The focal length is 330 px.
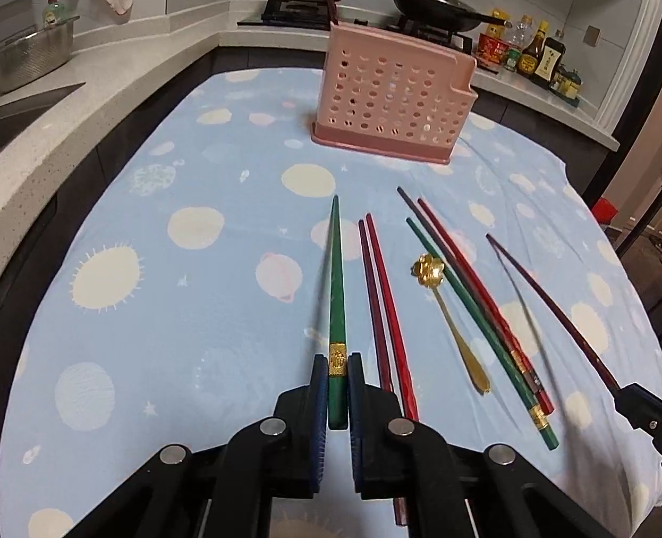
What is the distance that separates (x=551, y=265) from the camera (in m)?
0.304

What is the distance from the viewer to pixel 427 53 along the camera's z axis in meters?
0.280

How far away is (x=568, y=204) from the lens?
416mm

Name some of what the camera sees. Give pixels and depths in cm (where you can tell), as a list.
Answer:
- pink holder (392, 98): 32.8 cm
- gold spoon (448, 316): 23.6 cm
- green chopstick (336, 283)
- blue cloth (176, 305): 20.6 cm
- steel colander (31, 57)

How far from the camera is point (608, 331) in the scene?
0.841 ft

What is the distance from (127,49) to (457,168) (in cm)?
69.9

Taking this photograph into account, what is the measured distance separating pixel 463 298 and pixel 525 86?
3.169 ft

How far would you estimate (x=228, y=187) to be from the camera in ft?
0.956

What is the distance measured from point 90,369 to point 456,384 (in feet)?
0.804

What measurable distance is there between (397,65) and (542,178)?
333 mm

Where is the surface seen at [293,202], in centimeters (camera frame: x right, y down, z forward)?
(-3.4, -6.0, 29.1)

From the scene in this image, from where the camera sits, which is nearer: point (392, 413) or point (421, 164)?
point (392, 413)

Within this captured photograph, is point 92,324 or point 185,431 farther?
point 92,324

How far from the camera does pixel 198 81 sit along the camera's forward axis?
573 millimetres

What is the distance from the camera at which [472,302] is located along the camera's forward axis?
0.247 meters

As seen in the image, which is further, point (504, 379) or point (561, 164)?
point (561, 164)

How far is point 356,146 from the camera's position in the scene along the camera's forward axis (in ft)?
1.227

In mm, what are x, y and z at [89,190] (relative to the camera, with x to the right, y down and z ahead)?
(-286, -95, 301)
